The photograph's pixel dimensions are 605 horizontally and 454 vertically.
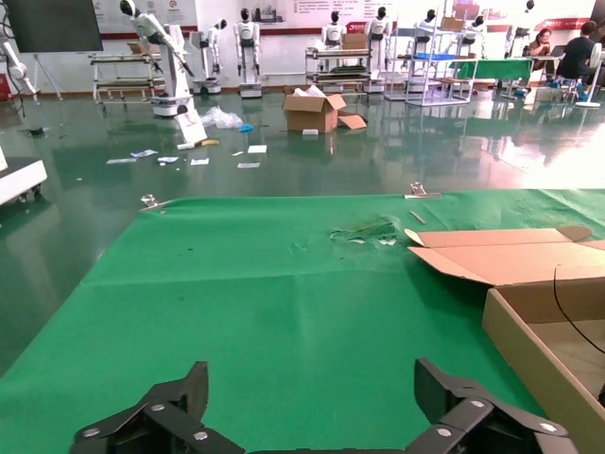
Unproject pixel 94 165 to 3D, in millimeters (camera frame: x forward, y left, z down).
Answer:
(3242, 1813, -529)

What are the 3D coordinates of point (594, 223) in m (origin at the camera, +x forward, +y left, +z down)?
(0.673, -0.540, -0.003)

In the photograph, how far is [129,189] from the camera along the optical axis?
279.2 centimetres

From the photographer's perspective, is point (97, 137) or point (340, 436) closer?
point (340, 436)

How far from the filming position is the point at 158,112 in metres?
4.808

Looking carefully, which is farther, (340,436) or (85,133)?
(85,133)

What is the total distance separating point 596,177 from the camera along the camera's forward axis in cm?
286.6

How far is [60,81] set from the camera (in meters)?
5.390

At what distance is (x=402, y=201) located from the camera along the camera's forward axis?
76.0 centimetres

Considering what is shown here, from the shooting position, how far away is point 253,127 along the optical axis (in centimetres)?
431.6

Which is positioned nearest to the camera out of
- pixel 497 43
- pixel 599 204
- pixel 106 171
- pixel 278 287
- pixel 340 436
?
pixel 340 436

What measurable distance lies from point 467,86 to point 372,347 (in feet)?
18.731

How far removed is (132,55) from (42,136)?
1870 millimetres

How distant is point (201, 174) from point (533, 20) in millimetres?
5121

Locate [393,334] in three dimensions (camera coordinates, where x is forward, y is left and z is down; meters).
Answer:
(0.411, -0.104, 0.121)

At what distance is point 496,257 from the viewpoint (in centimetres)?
51.4

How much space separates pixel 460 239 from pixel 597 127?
4846 mm

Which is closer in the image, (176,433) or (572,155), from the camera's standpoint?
(176,433)

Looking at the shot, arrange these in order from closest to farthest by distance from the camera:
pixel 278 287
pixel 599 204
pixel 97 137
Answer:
pixel 278 287
pixel 599 204
pixel 97 137

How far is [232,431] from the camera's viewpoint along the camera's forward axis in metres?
0.314

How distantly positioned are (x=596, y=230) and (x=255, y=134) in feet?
12.218

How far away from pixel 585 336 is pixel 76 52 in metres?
6.366

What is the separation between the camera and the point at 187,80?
16.656ft
